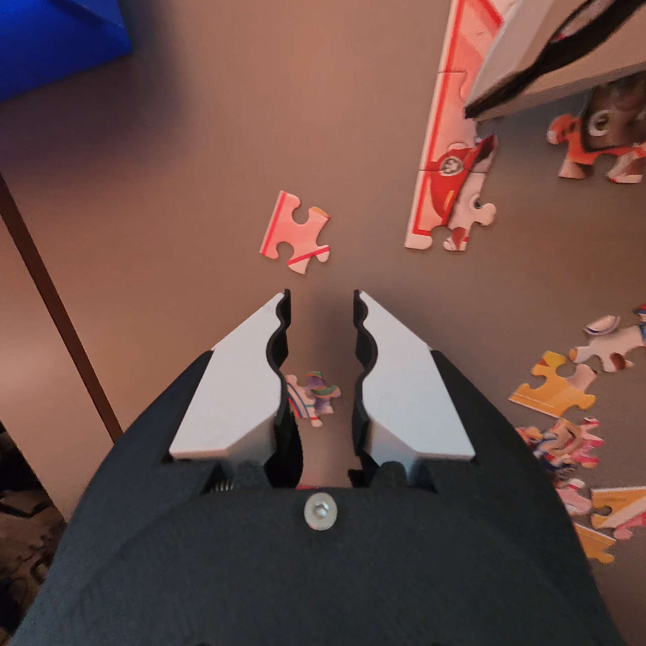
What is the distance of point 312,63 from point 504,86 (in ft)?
0.302

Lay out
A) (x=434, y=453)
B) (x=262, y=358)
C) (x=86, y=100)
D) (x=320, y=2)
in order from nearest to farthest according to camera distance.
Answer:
(x=434, y=453) → (x=262, y=358) → (x=320, y=2) → (x=86, y=100)

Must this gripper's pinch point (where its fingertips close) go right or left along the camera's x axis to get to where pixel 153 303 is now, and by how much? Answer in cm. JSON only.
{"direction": "left", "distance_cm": 13.3}

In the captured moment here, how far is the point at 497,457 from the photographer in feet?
0.202

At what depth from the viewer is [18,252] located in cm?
22.1

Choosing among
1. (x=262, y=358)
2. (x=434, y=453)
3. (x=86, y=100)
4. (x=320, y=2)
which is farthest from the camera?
(x=86, y=100)

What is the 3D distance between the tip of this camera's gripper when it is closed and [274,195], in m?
0.070

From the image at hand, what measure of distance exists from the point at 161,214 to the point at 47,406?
26.9cm

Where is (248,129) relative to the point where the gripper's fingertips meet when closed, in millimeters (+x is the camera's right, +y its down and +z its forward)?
(-42, -95, 2)

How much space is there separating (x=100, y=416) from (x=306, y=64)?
1.138 ft

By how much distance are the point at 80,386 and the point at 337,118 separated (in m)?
0.324

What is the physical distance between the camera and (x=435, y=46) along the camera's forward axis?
12.5 centimetres

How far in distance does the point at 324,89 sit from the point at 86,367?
299 mm

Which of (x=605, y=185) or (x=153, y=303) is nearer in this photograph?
(x=605, y=185)

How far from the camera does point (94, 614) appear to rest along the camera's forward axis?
3.8 centimetres

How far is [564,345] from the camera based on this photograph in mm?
162

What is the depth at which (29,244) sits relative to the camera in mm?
216

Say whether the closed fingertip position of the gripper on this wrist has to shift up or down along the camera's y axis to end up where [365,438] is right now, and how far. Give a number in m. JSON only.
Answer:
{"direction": "down", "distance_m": 0.046}

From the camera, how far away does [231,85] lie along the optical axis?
14.8 cm

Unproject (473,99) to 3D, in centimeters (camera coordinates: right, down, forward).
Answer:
(6.0, -9.0, 10.8)

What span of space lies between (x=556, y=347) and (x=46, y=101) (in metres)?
0.351

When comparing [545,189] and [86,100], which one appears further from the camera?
[86,100]

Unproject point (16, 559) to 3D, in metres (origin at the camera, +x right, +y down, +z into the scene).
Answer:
(-2.087, 1.612, 1.846)

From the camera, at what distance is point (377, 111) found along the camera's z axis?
0.455 ft

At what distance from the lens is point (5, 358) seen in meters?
0.275

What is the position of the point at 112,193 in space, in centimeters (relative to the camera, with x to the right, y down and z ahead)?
(-14.4, -8.9, 18.5)
